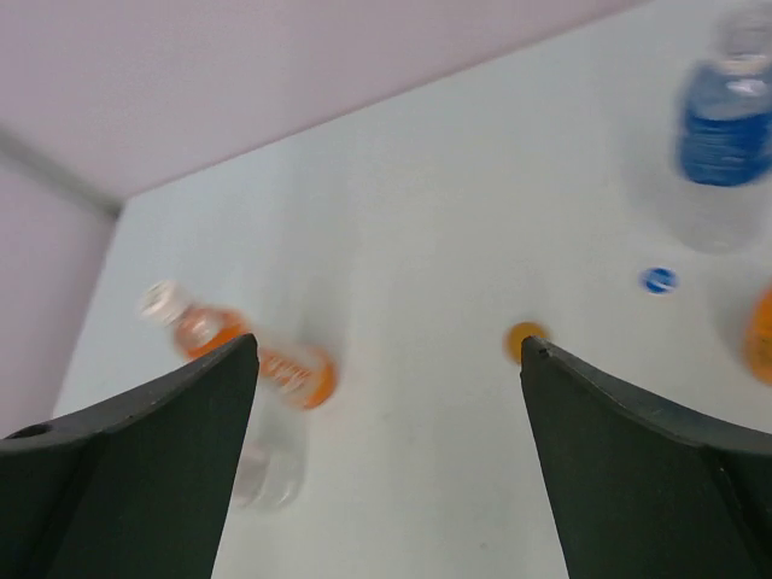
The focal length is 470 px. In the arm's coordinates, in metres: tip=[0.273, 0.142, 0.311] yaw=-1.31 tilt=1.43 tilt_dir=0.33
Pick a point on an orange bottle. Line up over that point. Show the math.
Orange bottle: pixel (302, 370)
Spot straight below the gripper: (557, 476)
Error right in the picture ≈ -0.204 m
Error up in the picture ≈ 0.100 m
Picture right, in the arm's axes = (cos(yaw), sin(yaw)) = (cos(-1.31), sin(-1.31)) = (0.258, -0.966)
Picture up, in the arm's axes = (-sin(yaw), cos(yaw)) = (0.966, 0.258)
Move = error right × picture right + error up × picture up = -0.204 × (0.258, -0.966) + 0.100 × (0.966, 0.258) = (0.044, 0.223) m
Goal = tip + move = (0.273, 0.142) + (0.044, 0.223) = (0.317, 0.365) m
Length of the move = √(0.044² + 0.223²) = 0.227 m
Lined up before the move (within 0.02 m)? 0.227 ≥ 0.02, so no
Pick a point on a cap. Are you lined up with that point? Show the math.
Cap: pixel (164, 302)
Spot straight below the gripper: (557, 476)
Error right in the picture ≈ -0.216 m
Error up in the picture ≈ 0.104 m
Picture right, in the arm's axes = (cos(yaw), sin(yaw)) = (cos(-1.31), sin(-1.31)) = (0.258, -0.966)
Picture up, in the arm's axes = (-sin(yaw), cos(yaw)) = (0.966, 0.258)
Move = error right × picture right + error up × picture up = -0.216 × (0.258, -0.966) + 0.104 × (0.966, 0.258) = (0.045, 0.235) m
Goal = tip + move = (0.273, 0.142) + (0.045, 0.235) = (0.318, 0.377) m
Length of the move = √(0.045² + 0.235²) = 0.239 m
Lined up (within 0.02 m)? 0.239 ≥ 0.02, so no
